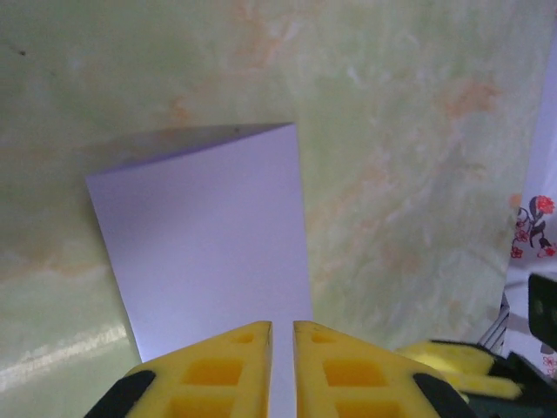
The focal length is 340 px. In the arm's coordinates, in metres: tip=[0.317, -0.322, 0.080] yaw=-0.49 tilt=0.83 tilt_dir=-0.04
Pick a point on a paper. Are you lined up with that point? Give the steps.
Paper: pixel (204, 235)
Spot straight below the gripper: (178, 262)
Error right in the picture: about 0.012 m
Error up in the picture: about 0.010 m
Picture right, in the arm's axes = (cos(yaw), sin(yaw)) = (cos(-0.49), sin(-0.49)) = (0.882, -0.471)
Picture up, in the arm's axes = (-sin(yaw), cos(yaw)) = (0.471, 0.882)
Move = error right * picture right + error up * picture up = 0.012 * (0.882, -0.471) + 0.010 * (0.471, 0.882) = (0.015, 0.003) m
Goal = tip + move = (0.317, -0.322) + (0.015, 0.003) = (0.332, -0.319) m
Length of the move = sqrt(0.015^2 + 0.003^2) = 0.015 m
Lined up (within 0.02 m)? 0.015 < 0.02, so yes
